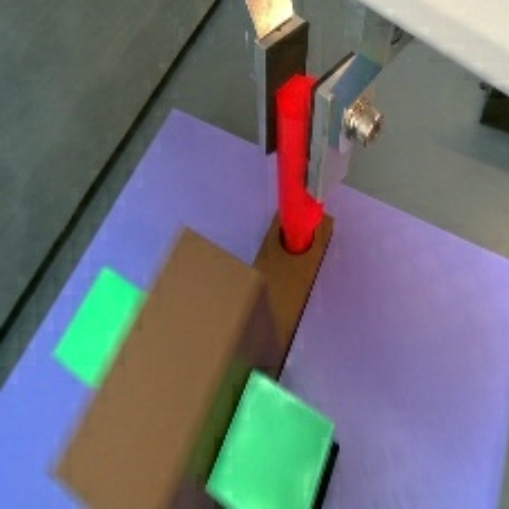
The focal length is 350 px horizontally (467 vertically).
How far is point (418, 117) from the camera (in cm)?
28.6
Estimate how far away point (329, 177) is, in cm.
13.4
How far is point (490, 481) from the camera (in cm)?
14.2
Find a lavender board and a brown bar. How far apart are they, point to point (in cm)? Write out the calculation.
Lavender board: pixel (409, 338), depth ≈ 16.8 cm
Brown bar: pixel (161, 416), depth ≈ 9.3 cm
Gap in the image plane ≈ 9.5 cm
Depth gap = 16.8 - 9.3 = 7.5 cm
Total distance = √(gap in the image plane² + depth gap²) = √(9.5² + 7.5²) = 12.1 cm
